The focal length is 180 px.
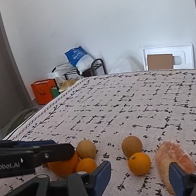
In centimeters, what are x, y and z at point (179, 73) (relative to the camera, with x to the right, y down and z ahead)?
(18.7, -6.1, 39.3)

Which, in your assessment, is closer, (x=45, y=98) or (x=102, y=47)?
(x=102, y=47)

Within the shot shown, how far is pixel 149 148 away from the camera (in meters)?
0.214

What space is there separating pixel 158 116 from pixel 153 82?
14.7 cm

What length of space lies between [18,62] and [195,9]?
7.827ft

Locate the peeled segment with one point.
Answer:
(173, 158)

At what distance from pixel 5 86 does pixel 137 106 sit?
2.602 metres

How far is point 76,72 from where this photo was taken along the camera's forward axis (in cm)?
206.5

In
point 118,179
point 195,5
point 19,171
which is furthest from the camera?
point 195,5

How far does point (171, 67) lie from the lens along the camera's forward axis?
5.046 ft

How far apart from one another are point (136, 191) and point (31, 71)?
108.54 inches

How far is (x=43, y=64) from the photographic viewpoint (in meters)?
2.459

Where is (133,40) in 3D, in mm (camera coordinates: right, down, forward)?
(319, -556, 1690)

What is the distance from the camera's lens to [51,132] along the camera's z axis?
1.070 ft

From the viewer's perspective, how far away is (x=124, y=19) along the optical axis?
5.358 ft

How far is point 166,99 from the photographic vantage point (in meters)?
0.298

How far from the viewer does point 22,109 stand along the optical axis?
273.5 cm

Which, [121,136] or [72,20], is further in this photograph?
[72,20]
